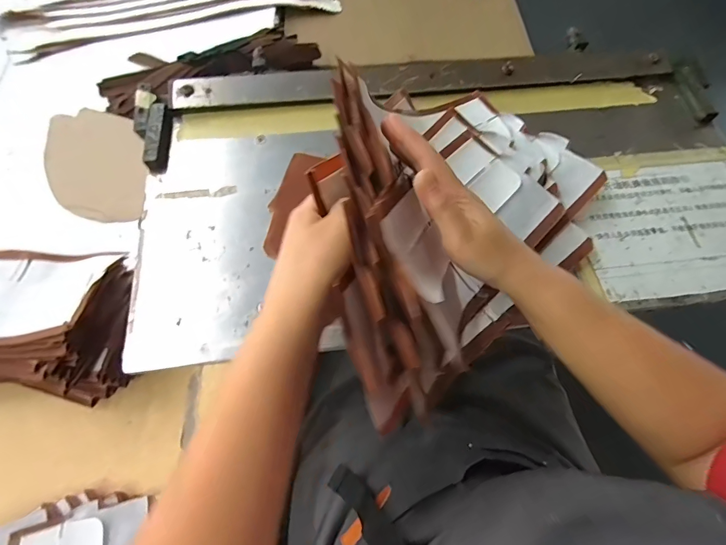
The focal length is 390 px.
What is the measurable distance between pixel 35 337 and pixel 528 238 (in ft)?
1.452

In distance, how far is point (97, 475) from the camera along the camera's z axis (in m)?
0.401

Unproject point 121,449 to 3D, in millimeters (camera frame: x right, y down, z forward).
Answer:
(-254, 187, 410)

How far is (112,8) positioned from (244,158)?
57.4cm

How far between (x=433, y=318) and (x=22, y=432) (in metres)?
0.468

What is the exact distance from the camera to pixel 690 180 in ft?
1.329

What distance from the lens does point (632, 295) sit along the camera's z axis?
13.93 inches

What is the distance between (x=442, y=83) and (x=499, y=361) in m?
0.374

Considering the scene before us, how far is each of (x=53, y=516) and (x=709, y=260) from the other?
2.193 ft

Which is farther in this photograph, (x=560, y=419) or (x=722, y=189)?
(x=560, y=419)

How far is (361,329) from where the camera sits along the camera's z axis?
0.244 m

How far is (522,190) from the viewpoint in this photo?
0.367m

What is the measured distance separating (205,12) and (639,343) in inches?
33.75

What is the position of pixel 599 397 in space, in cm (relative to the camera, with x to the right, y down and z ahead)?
(18.6, 9.8, 30.7)

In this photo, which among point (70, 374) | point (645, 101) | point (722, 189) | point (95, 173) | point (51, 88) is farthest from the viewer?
point (51, 88)

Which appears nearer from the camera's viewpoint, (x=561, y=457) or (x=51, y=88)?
(x=561, y=457)

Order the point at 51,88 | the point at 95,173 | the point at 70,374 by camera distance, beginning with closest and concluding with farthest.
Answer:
the point at 70,374 → the point at 95,173 → the point at 51,88

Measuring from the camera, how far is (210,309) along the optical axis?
340mm

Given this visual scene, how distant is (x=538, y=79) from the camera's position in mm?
450

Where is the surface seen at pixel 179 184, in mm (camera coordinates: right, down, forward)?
(-185, -89, 393)

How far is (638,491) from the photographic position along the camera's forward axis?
0.257 m

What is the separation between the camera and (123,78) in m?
0.632

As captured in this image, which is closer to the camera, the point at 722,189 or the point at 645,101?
the point at 722,189
